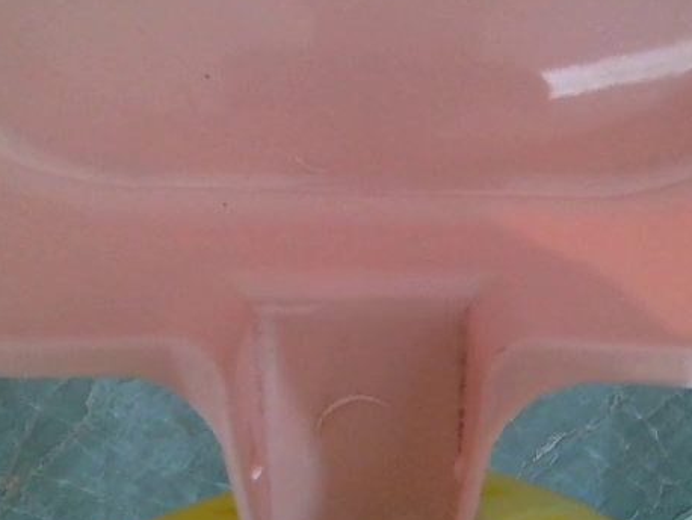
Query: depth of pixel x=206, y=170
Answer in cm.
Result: 7.6
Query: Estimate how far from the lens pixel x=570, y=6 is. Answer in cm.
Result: 6.9
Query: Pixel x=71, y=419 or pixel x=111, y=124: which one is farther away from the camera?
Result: pixel x=71, y=419
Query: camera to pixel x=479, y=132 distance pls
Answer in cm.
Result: 7.4
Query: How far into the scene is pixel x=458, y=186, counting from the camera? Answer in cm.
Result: 7.4
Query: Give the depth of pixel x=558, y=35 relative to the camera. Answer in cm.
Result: 7.0
